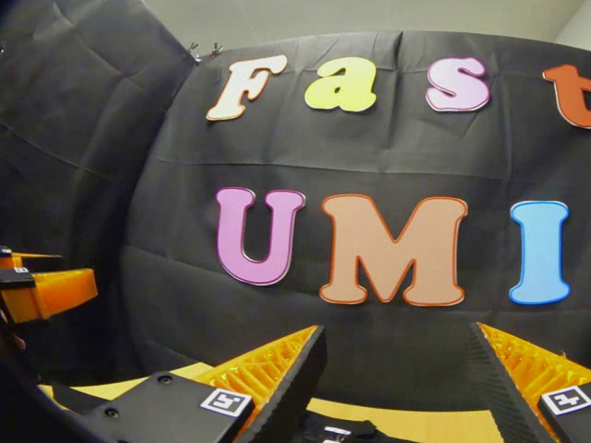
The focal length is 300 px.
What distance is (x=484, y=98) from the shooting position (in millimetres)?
668

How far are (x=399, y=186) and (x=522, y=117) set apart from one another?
1.395ft

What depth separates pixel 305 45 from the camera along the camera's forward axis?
94.4cm

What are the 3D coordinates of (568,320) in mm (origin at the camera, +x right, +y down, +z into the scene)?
(625, 289, 470)

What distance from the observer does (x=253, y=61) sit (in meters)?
1.00

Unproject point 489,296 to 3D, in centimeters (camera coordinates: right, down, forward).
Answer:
(42.6, 20.0, 56.8)

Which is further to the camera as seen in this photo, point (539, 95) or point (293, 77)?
point (293, 77)

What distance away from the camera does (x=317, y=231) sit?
2.437ft

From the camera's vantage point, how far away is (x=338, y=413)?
56.1 cm

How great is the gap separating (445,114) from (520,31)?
168.2 centimetres

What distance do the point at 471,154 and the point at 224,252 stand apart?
716mm

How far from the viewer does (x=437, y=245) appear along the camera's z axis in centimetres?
63.3

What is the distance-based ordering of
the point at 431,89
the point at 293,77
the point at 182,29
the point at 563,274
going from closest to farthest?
the point at 563,274
the point at 431,89
the point at 293,77
the point at 182,29

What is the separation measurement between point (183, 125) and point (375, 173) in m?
0.73

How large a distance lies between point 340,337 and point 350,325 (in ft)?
0.14

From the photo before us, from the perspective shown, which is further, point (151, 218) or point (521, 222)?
point (151, 218)

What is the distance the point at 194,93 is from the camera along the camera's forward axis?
1055 mm

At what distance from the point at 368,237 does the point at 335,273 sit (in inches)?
4.99

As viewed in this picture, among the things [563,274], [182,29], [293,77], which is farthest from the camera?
[182,29]

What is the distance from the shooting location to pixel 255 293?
0.77m

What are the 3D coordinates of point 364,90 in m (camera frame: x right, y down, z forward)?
(0.181, -0.439, 0.806)

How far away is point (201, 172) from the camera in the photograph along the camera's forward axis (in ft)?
3.01
